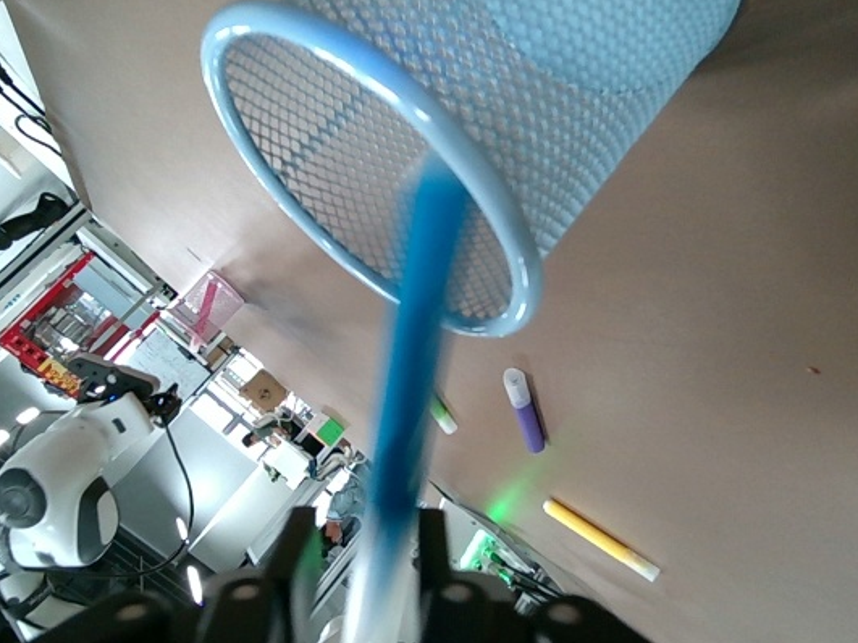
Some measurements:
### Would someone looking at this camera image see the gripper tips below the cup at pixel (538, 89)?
Yes.

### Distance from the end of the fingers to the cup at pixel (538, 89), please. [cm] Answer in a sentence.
The Euclidean distance from the gripper fingertips to the cup at pixel (538, 89) is 11.8 cm.

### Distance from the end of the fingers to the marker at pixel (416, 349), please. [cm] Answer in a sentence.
The Euclidean distance from the gripper fingertips to the marker at pixel (416, 349) is 6.9 cm.

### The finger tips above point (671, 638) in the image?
Yes.

